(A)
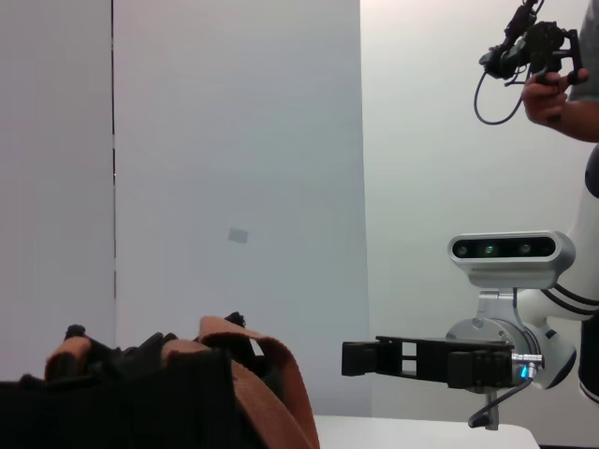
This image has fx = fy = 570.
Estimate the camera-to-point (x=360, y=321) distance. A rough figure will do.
Around 789 millimetres.
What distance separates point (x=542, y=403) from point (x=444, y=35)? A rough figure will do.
Straight line: 1272 millimetres.
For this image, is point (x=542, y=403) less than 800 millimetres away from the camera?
No.
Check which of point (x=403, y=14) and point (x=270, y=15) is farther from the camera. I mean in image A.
Probably point (x=403, y=14).
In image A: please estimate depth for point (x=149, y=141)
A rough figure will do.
Approximately 831 millimetres.
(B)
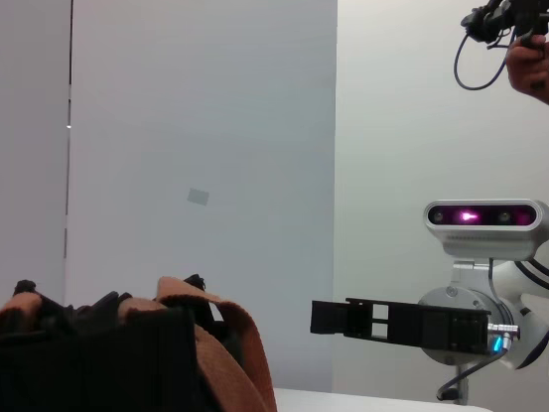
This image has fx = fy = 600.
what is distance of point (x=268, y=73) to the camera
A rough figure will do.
Close to 808 millimetres.
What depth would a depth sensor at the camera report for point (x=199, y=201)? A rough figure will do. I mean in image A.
I'd say 820 millimetres.
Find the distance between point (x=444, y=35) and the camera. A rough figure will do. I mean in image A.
1966 millimetres, roughly.
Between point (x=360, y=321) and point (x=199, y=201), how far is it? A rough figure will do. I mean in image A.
The distance is about 284 millimetres.
